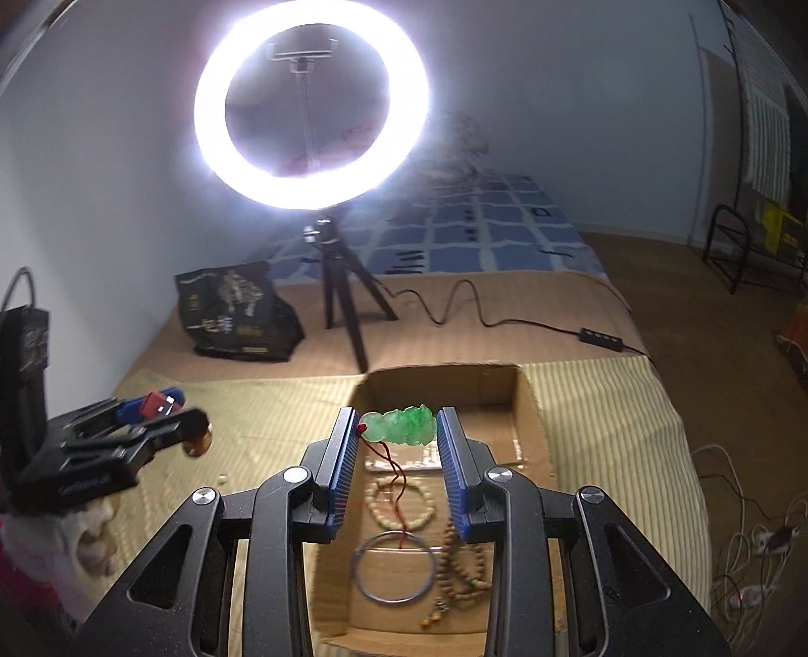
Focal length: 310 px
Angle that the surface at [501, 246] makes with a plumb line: 89 degrees
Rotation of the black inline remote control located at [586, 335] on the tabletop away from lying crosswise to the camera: 32 degrees
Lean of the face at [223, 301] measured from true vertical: 13 degrees
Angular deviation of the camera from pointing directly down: 53 degrees
